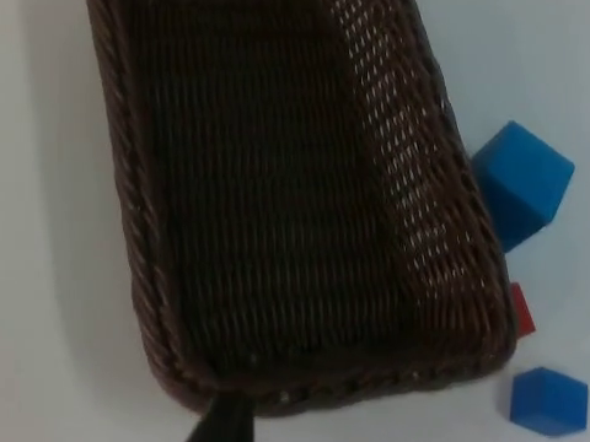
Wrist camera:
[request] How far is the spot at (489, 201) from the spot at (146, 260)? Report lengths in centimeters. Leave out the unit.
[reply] 22.7
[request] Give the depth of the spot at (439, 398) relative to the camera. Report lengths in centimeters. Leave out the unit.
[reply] 42.4
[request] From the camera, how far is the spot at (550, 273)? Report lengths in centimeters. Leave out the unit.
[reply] 49.1
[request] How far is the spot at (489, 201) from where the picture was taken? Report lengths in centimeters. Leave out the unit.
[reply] 46.1
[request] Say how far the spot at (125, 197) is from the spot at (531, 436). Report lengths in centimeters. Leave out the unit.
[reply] 26.6
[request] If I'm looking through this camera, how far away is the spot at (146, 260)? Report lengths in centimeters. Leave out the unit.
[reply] 32.9
